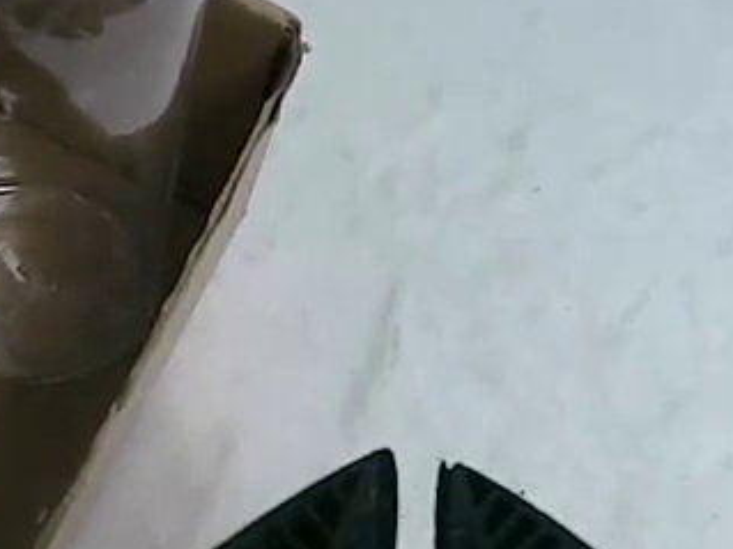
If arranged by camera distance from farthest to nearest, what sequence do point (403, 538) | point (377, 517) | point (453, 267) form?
point (453, 267), point (403, 538), point (377, 517)

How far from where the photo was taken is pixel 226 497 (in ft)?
0.613

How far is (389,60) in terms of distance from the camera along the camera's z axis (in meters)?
0.262

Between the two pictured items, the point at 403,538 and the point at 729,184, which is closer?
the point at 403,538

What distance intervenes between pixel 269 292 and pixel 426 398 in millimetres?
38

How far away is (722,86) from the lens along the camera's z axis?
29.5 cm

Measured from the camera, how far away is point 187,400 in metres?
0.195

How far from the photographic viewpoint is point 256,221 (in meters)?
0.223

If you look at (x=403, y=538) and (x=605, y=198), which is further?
(x=605, y=198)

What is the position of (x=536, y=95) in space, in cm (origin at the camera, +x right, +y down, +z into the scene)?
(4.4, -4.6, 27.0)

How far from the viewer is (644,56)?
11.50 inches

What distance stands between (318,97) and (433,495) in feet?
0.329

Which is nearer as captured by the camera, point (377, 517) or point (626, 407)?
point (377, 517)

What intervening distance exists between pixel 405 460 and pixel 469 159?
83 millimetres

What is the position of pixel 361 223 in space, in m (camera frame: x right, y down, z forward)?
(-0.001, -0.011, 0.231)

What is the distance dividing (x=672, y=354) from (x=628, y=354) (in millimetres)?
12

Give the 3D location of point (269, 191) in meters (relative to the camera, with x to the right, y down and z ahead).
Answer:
(-0.020, -0.017, 0.228)

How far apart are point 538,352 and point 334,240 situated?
0.166 ft

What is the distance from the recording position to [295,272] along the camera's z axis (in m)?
0.218

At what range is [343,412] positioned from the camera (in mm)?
203

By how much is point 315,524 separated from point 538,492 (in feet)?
0.308

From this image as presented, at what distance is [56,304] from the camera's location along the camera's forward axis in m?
0.192

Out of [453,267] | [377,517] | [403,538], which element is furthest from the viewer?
[453,267]
